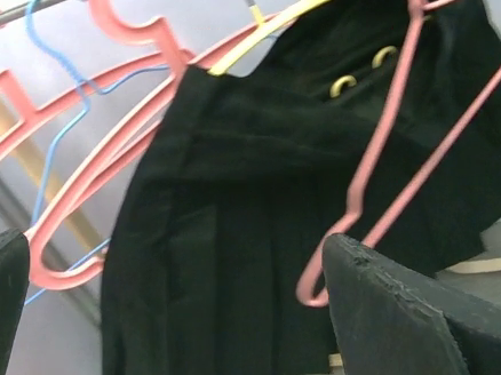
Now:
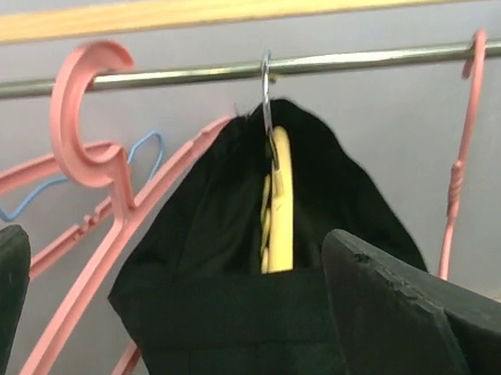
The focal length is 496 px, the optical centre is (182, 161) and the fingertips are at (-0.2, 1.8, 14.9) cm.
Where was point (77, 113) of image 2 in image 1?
out of view
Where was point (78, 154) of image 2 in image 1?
[117, 25]
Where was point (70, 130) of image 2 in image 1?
[105, 9]
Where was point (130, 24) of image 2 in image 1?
out of view
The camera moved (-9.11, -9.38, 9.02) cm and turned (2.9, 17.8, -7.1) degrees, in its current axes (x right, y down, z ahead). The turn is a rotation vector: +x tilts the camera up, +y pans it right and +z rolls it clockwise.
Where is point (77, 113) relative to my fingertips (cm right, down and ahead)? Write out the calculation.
Same point in image 1: out of view, so can't triangulate
Depth ≈ 23.8 cm
Right of the camera = (x - centre x) * depth / focal length = (77 - 182) * 23.8 / 496 = -5.0 cm
Down from the camera = (y - centre y) * depth / focal length = (113 - 161) * 23.8 / 496 = -2.3 cm
From the fingertips = (right, down, depth) - fingertips = (-5.0, -2.3, 23.8) - (-0.2, 1.8, 14.9) = (-4.8, -4.1, 8.9) cm
Between the fingers? no
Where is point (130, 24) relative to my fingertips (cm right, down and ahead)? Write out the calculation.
Same point in image 1: out of view, so can't triangulate
Depth ≈ 22.9 cm
Right of the camera = (x - centre x) * depth / focal length = (130 - 182) * 22.9 / 496 = -2.4 cm
Down from the camera = (y - centre y) * depth / focal length = (24 - 161) * 22.9 / 496 = -6.3 cm
From the fingertips = (right, down, depth) - fingertips = (-2.4, -6.3, 22.9) - (-0.2, 1.8, 14.9) = (-2.2, -8.1, 8.0) cm
Between the fingers? no
